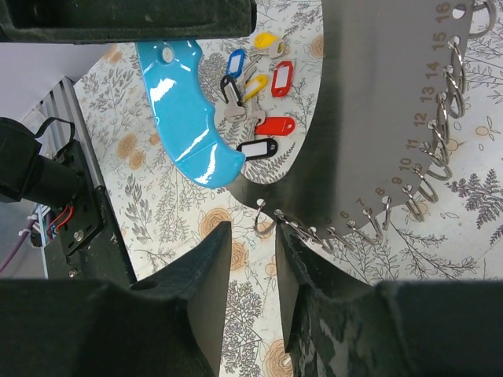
Does the red tag located at (277,126) appear on the left or right relative to the tool tip?
1. left
2. right
-> 2
Is my end effector aligned on the yellow tag located at (254,86) inside 0.04 m?
1. No
2. Yes
-> 1
How far must the jaws travel forward to reach the level of the red tag located at (277,126)?
1. 0.042 m
2. 0.187 m
3. 0.020 m
4. 0.088 m
-> 2
Along the direction of approach, how far does the yellow tag located at (254,86) lie ahead of the tips?
1. 0.253 m
2. 0.492 m
3. 0.130 m
-> 1
